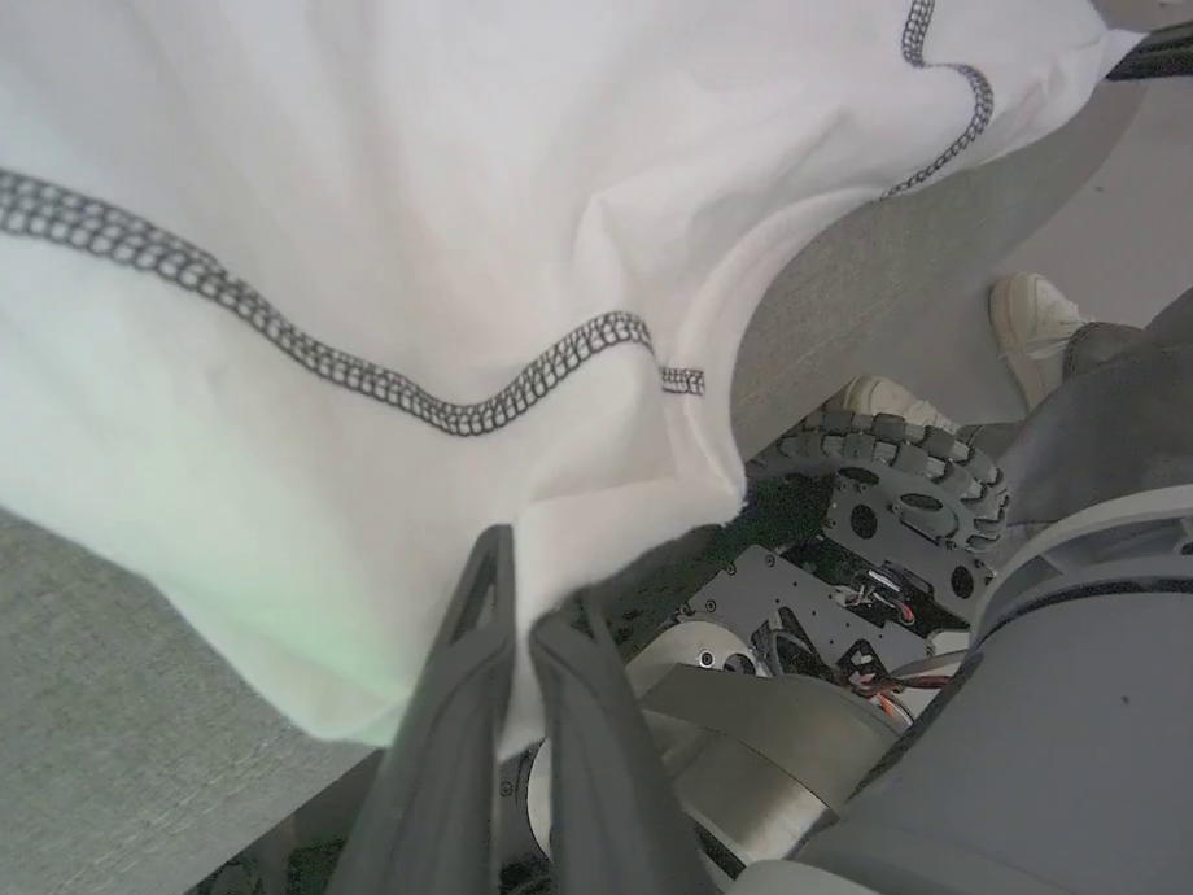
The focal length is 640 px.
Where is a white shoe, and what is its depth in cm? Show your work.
Position in the image: (1036, 319)
Opposite edges: (1001, 353), (1078, 310)
Size in pixels = √((1078 - 1001)² + (353 - 310)²) = 88 px
Actual size ≈ 10.4 cm
Depth = focal length · actual size / size in pixels = 640 · 10.4 / 88 = 75.6 cm
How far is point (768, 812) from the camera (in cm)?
27.7
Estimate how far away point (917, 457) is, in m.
0.436
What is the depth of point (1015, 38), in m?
0.196
